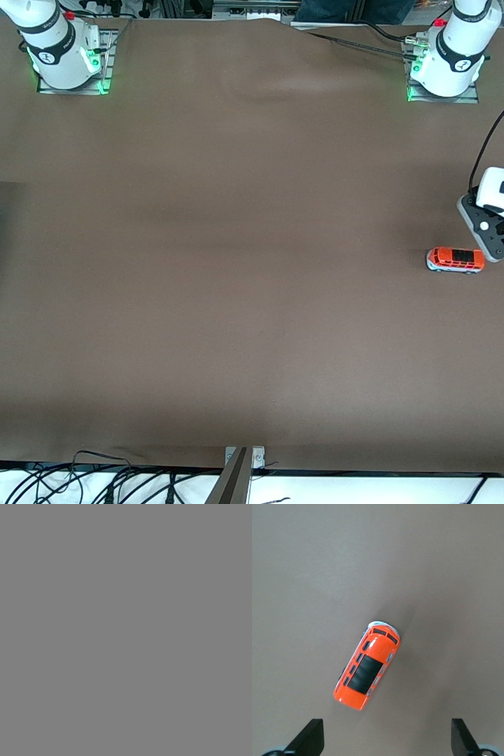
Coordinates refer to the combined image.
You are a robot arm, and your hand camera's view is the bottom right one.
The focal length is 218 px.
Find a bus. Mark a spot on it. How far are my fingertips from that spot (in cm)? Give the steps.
Where the fingertips would meet: pixel (387, 723), depth ≈ 16.4 cm
Bus: pixel (368, 673), depth ≈ 28.7 cm
Forward = object depth - fingertip depth = 28.7 - 16.4 = 12.3 cm
Right of the fingertips ≈ -3.4 cm
Down from the fingertips ≈ -1.9 cm
Distance = √(forward² + right² + down²) = √(12.3² + (-3.4)² + (-1.9)²) = 12.9 cm
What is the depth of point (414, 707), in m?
0.360
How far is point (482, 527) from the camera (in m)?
0.314
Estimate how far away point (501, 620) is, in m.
0.348
